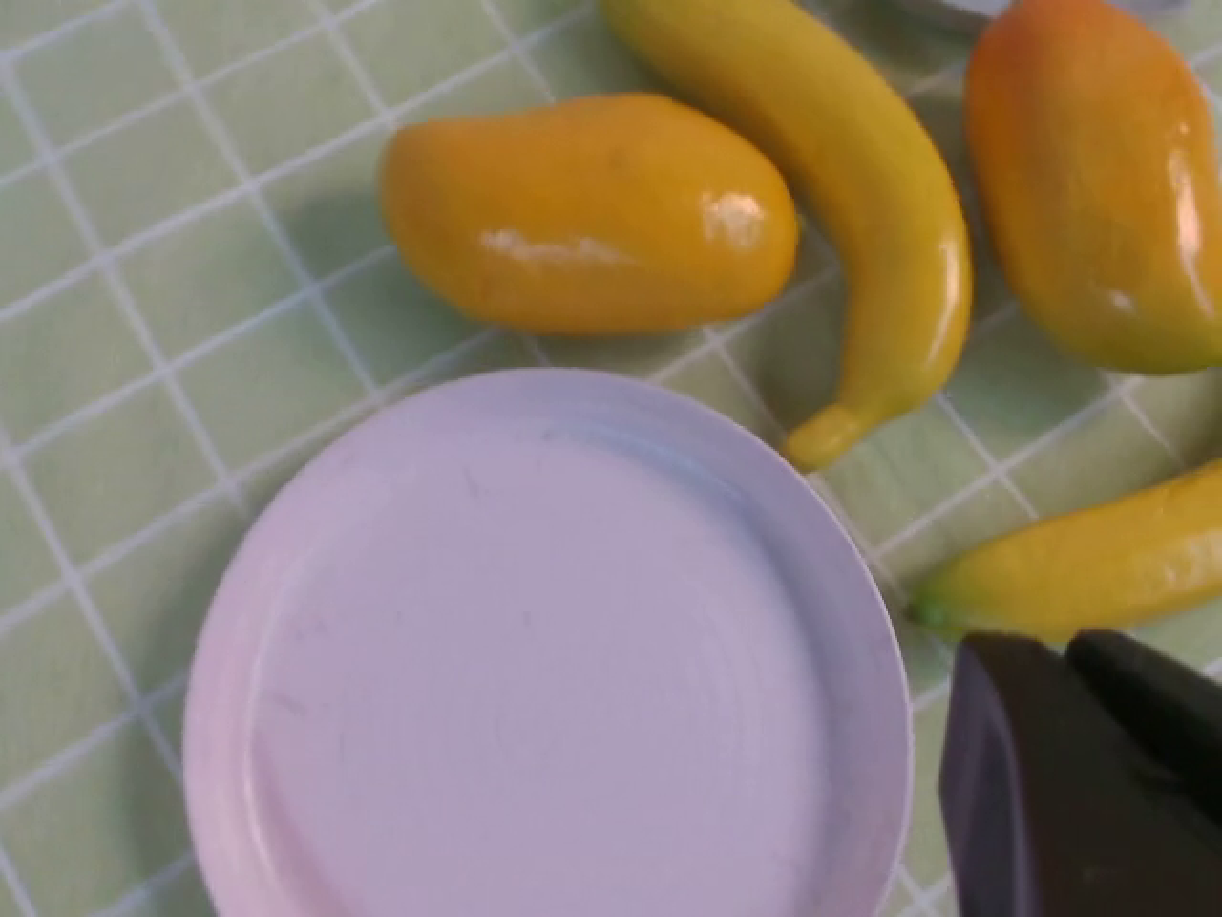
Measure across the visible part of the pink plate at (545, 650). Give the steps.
Actual size ≈ 18.4 cm
Opposite edges: (199, 642), (896, 642)
Size in the image = 896 - 199 = 697 px
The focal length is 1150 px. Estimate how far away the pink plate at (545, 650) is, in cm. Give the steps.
Distance from the camera = focal length × actual size / size in the image = 1150 × 18.4 / 697 = 30.4 cm
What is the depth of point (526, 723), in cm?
31.5
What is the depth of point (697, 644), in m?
0.323
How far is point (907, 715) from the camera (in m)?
0.307
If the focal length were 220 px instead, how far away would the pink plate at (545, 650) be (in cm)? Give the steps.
Distance from the camera = focal length × actual size / size in the image = 220 × 18.4 / 697 = 5.8 cm
